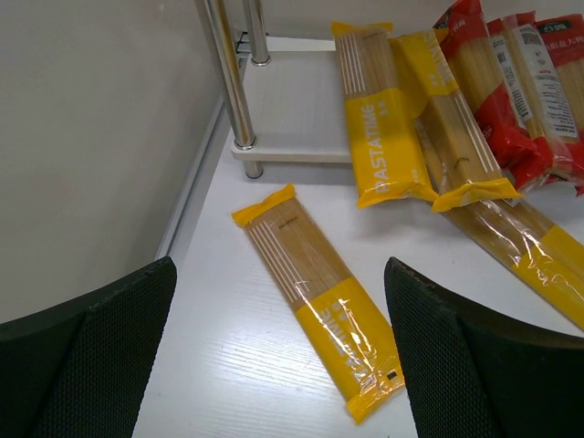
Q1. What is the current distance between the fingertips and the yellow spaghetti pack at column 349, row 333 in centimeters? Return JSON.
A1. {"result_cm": 26.0}

